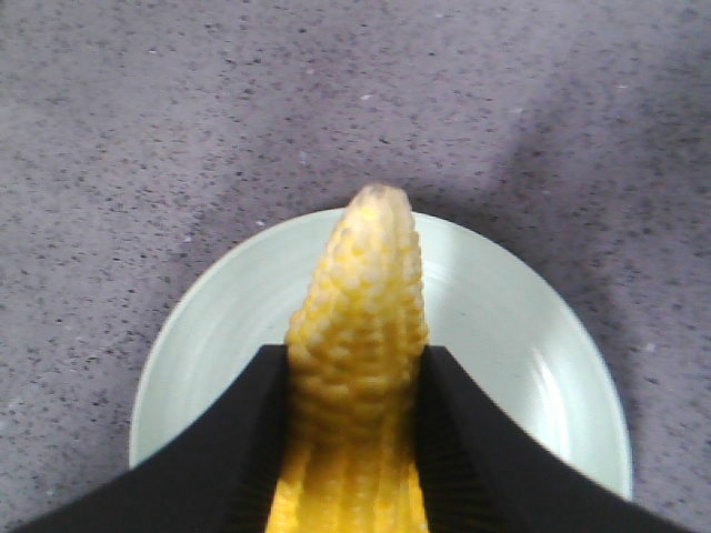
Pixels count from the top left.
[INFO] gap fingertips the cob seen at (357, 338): 22 millimetres.
